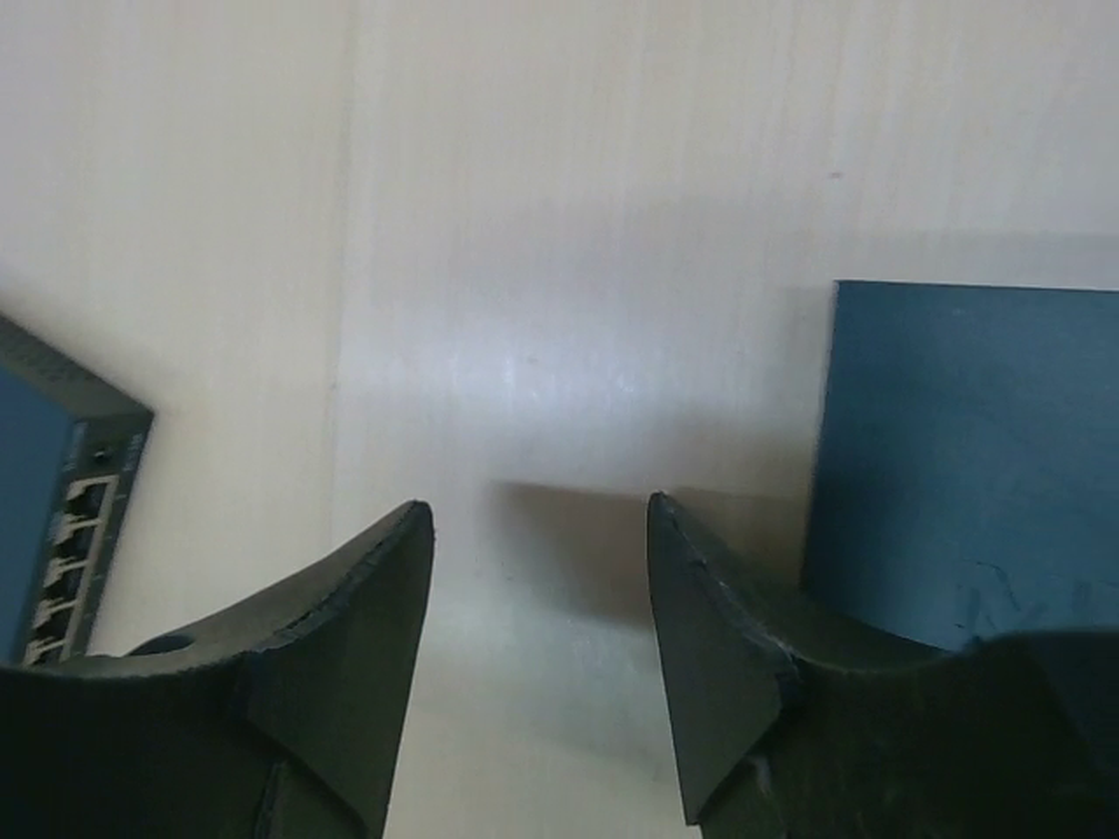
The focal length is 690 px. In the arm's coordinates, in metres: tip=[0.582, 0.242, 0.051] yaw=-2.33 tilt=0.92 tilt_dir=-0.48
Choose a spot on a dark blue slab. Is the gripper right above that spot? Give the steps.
Dark blue slab: at (966, 520)
Where the gripper would land: (559, 507)
Offset right in the picture ≈ 0.084 m
Offset up in the picture ≈ 0.000 m
Picture right, in the arm's axes = (cos(yaw), sin(yaw)) = (cos(-2.33), sin(-2.33)) = (-0.688, -0.725)
Picture up, in the arm's axes = (-sin(yaw), cos(yaw)) = (0.725, -0.688)
Move = offset right × picture right + offset up × picture up = 0.084 × (-0.688, -0.725) + 0.000 × (0.725, -0.688) = (-0.058, -0.061) m
Target = tip + move = (0.582, 0.242) + (-0.058, -0.061) = (0.524, 0.181) m
Distance to move = √((-0.058)² + (-0.061)²) = 0.084 m
Lined up (within 0.02 m)? 0.084 ≥ 0.02, so no
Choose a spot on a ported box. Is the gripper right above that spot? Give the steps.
Ported box: at (72, 432)
Where the gripper would land: (559, 507)
Offset right in the picture ≈ -0.130 m
Offset up in the picture ≈ 0.018 m
Picture right, in the arm's axes = (cos(yaw), sin(yaw)) = (cos(-2.33), sin(-2.33)) = (-0.688, -0.725)
Picture up, in the arm's axes = (-sin(yaw), cos(yaw)) = (0.725, -0.688)
Move = offset right × picture right + offset up × picture up = -0.130 × (-0.688, -0.725) + 0.018 × (0.725, -0.688) = (0.102, 0.082) m
Target = tip + move = (0.582, 0.242) + (0.102, 0.082) = (0.684, 0.324) m
Distance to move = √(0.102² + 0.082²) = 0.131 m
Lined up (within 0.02 m)? 0.131 ≥ 0.02, so no
